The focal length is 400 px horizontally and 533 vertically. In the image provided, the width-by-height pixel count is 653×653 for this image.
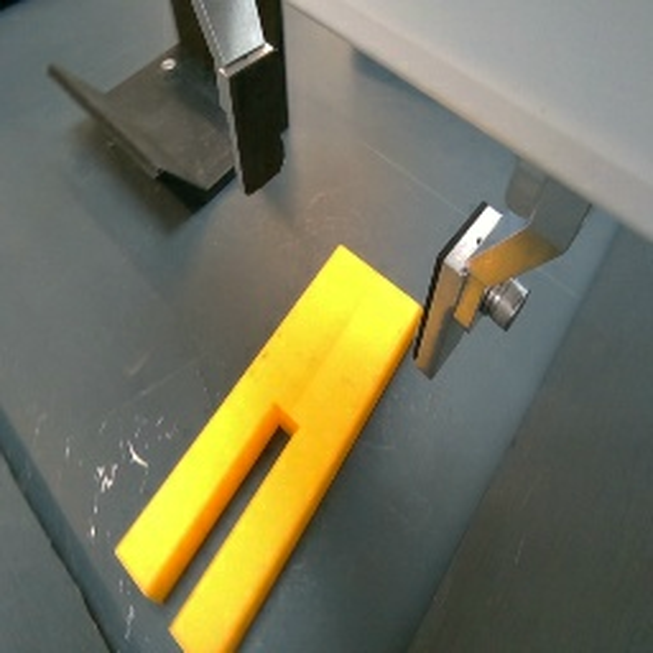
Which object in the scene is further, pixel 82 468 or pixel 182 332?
pixel 182 332

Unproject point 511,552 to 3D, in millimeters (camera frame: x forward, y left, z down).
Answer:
(148, -72, 64)

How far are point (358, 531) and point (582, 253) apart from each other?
18.6 cm

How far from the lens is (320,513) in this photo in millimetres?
178

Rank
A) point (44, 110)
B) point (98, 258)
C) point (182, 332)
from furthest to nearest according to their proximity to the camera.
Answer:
point (44, 110), point (98, 258), point (182, 332)

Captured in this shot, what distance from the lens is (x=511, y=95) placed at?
62mm

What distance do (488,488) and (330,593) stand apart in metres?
0.076

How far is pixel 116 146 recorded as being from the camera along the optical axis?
283 millimetres

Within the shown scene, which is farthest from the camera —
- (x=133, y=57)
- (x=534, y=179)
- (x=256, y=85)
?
(x=133, y=57)

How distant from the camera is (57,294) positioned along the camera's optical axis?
0.229 m

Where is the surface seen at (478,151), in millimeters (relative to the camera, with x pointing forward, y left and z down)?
(278, -112, -92)

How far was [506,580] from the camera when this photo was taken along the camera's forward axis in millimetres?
142

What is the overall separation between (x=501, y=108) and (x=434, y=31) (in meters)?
0.016

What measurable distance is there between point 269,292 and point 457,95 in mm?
169

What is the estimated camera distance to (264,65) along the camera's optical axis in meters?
0.144

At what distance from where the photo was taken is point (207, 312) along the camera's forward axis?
8.79 inches

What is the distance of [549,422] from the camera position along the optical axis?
0.176 meters

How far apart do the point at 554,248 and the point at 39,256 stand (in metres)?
0.271

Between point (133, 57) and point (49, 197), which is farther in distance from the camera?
point (133, 57)

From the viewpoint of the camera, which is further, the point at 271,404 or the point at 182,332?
the point at 182,332

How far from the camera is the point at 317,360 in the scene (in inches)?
7.38

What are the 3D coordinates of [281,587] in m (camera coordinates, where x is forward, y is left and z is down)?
(0.166, 0.016, 0.082)

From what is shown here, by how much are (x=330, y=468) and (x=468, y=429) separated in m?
0.074
